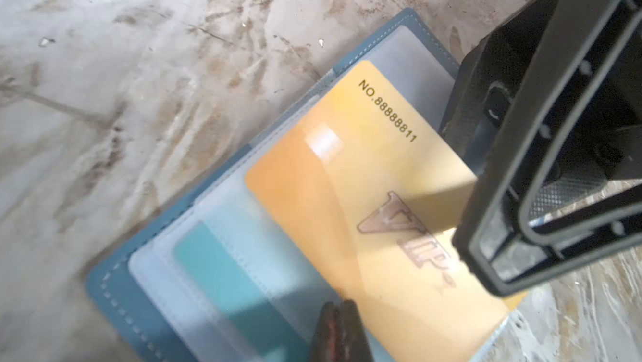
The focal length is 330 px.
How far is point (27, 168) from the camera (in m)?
0.09
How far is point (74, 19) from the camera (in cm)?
11.6
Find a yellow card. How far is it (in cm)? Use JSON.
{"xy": [361, 182], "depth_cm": 10.2}
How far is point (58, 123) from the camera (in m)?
0.10
